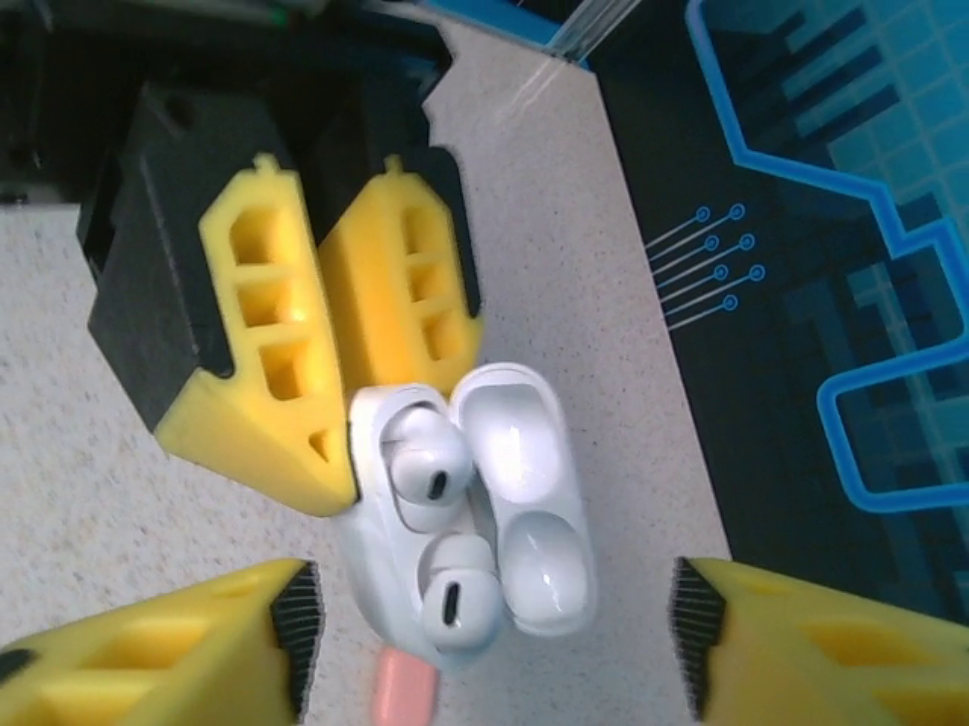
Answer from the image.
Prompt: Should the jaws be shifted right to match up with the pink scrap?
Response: no

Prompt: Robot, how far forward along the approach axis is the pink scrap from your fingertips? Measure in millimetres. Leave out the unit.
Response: 194

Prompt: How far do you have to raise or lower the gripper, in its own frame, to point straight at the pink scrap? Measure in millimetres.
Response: down: 300

